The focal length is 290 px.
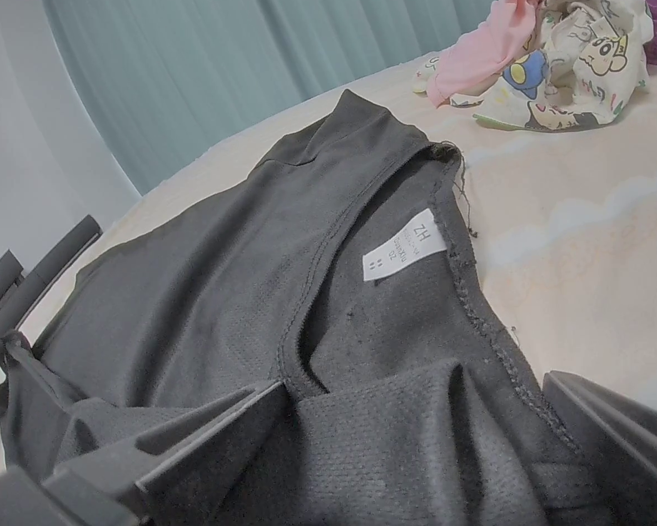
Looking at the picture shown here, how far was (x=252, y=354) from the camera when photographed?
0.373 ft

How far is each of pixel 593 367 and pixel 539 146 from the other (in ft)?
0.435

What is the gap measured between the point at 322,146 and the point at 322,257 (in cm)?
17.6

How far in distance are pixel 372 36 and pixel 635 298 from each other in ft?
5.255

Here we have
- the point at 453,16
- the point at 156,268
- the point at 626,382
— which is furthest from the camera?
the point at 453,16

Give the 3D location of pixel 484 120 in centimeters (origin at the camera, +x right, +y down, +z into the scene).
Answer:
(10.5, -10.0, 16.7)

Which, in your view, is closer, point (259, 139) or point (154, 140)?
point (259, 139)

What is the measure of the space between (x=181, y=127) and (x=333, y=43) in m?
1.210

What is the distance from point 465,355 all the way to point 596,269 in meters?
0.052

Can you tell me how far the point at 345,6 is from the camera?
1112mm

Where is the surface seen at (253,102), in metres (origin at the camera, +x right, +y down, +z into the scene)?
(-0.484, -0.929, 1.594)

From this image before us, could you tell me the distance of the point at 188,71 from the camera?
61.06 inches

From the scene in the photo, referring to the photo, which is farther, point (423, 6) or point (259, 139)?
point (423, 6)

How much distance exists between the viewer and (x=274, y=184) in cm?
26.6

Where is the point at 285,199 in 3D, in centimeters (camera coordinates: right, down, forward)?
(-3.4, -4.9, 22.5)

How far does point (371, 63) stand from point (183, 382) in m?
1.594

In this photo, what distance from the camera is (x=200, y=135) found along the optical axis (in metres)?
1.860

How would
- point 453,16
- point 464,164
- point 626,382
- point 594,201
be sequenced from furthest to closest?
point 453,16
point 464,164
point 594,201
point 626,382

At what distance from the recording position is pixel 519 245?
0.292ft

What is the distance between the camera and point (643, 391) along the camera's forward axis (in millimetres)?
39

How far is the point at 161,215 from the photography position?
508mm

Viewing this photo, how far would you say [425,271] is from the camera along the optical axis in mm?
91
